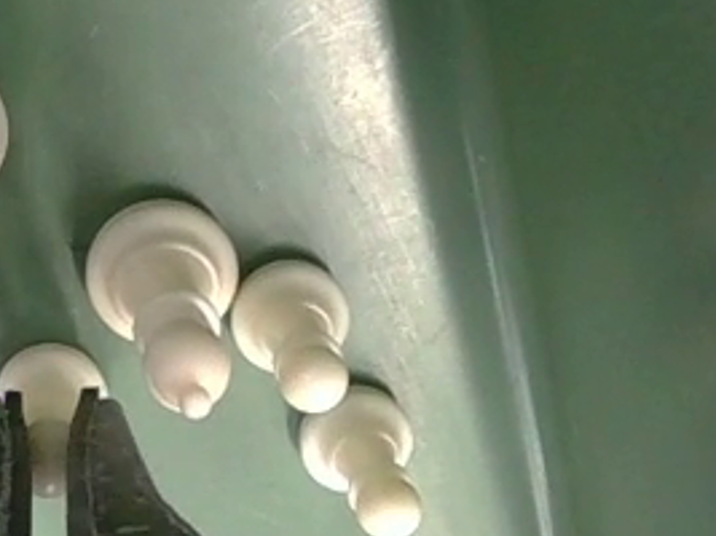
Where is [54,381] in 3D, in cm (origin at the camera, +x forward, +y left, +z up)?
(15.3, 4.1, -1.6)

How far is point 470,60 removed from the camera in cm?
15.3

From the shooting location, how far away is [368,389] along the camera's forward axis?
6.40 inches

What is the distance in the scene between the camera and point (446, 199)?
0.16 metres

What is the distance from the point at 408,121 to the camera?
6.13 inches

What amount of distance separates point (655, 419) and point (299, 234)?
4.9cm

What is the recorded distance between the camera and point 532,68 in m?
0.14

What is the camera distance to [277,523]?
0.18 m

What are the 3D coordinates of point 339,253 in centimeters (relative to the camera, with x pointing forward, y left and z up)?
(16.1, 0.3, 0.2)

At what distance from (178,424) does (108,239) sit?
0.108ft

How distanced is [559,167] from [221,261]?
4.2 cm

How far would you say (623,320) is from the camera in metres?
0.14

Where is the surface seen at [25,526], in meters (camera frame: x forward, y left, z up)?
(0.098, 0.029, -0.023)

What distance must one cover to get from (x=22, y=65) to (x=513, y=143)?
0.06 meters

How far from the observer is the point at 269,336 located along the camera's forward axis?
0.15 m

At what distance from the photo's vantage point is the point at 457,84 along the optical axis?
0.15m
